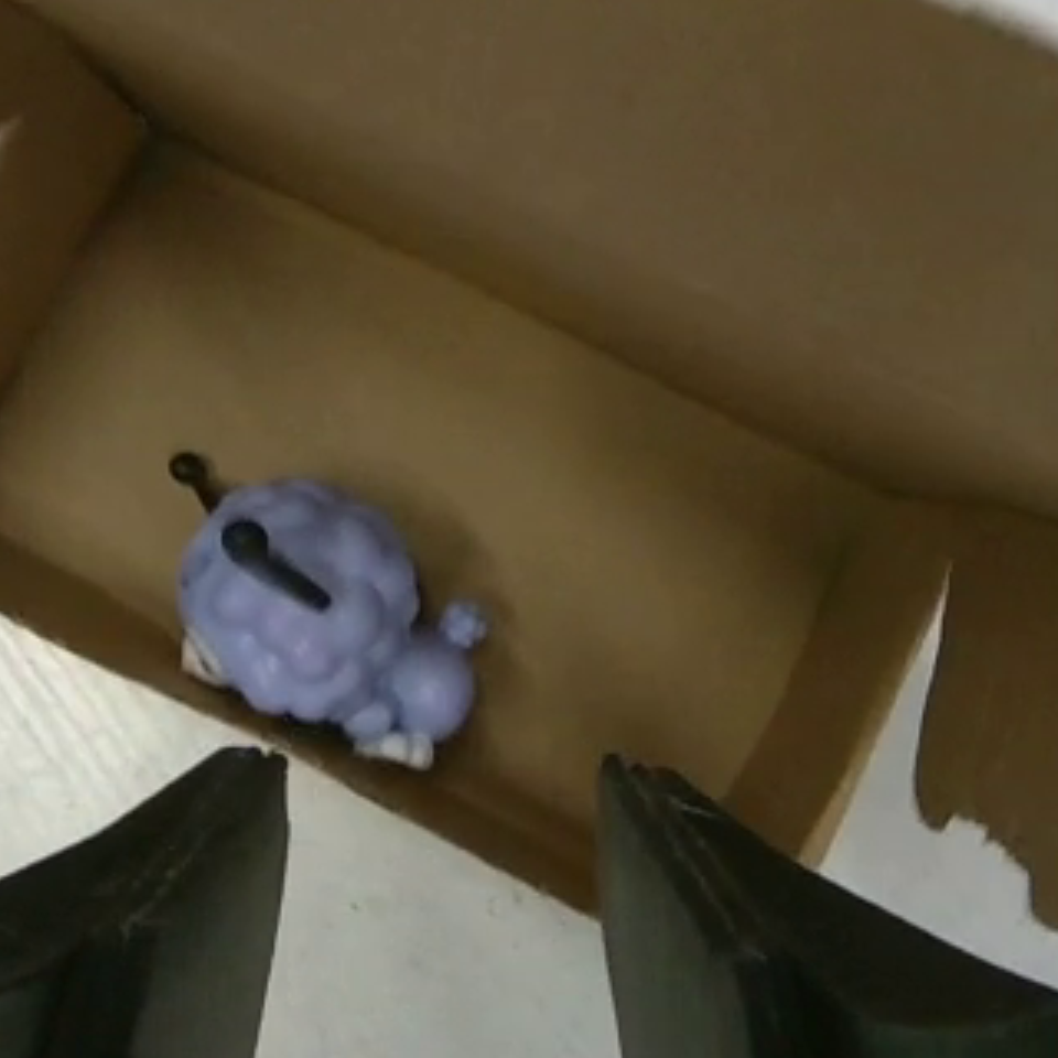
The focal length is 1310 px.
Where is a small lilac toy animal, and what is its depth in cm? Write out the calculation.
Location: (295, 586)
Edges: (186, 555), (471, 671)
Size in pixels = √((471 − 186)² + (671 − 555)²) = 308 px
Actual size ≈ 5.7 cm
Distance from the camera = focal length × actual size / size in pixels = 1310 × 5.7 / 308 = 24.2 cm
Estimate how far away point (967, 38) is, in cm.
8.8
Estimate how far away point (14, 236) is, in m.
0.24
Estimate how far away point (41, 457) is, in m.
0.27
